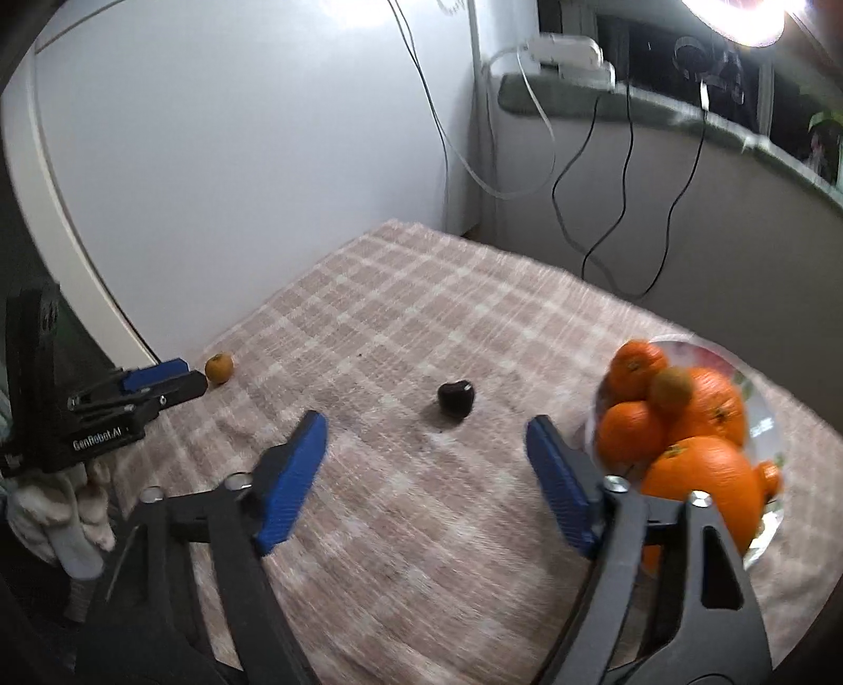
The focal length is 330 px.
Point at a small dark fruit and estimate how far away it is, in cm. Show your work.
Position in the image: (454, 398)
Edges: (453, 382), (461, 420)
Apparent span = √((461 − 453)² + (420 − 382)²) = 39 px
Physical span ≈ 2.6 cm
Depth = focal length × physical span / apparent span = 330 × 2.6 / 39 = 22.0 cm
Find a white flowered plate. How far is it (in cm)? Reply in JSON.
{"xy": [686, 350], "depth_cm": 18.6}
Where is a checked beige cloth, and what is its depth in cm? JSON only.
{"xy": [425, 562], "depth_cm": 14.5}
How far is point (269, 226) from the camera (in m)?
0.322
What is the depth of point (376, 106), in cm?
35.0
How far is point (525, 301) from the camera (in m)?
0.285
